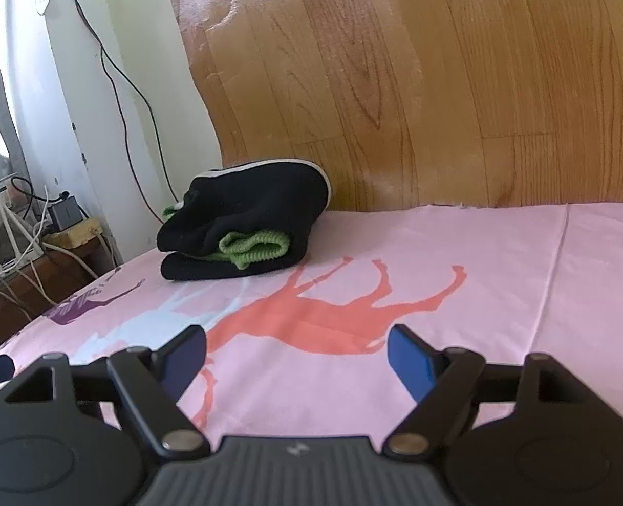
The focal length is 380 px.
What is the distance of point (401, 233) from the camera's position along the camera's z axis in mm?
379

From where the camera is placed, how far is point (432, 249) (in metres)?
0.327

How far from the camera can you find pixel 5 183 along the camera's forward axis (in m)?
0.615

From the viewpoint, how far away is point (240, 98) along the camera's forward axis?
1.735 ft

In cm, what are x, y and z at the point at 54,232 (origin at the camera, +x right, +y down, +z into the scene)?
(-49.1, -3.6, 60.6)

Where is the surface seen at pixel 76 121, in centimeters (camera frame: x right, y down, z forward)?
(-42.8, -24.0, 56.8)

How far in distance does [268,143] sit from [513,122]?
1.128 ft

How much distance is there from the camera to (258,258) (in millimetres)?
359

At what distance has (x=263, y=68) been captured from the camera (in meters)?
0.483

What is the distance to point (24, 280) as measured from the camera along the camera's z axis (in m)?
0.531

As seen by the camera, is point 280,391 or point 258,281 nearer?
point 280,391

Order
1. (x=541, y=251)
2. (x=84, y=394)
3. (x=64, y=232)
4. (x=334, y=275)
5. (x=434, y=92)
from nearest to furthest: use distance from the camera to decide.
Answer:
(x=84, y=394), (x=541, y=251), (x=334, y=275), (x=434, y=92), (x=64, y=232)

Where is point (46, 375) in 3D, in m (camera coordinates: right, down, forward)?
(-0.062, 0.030, 0.071)

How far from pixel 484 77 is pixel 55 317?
1.855ft

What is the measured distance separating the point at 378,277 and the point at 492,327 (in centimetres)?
11.4

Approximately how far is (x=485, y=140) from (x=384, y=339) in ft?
0.907

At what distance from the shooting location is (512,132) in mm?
357

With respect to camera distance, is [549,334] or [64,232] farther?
[64,232]

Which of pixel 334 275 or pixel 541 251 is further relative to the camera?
pixel 334 275

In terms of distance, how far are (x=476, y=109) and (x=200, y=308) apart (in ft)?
1.152

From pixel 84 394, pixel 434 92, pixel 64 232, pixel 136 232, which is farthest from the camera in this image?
pixel 136 232

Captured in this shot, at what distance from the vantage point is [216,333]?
28.3 centimetres

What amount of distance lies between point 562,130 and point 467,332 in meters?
0.269
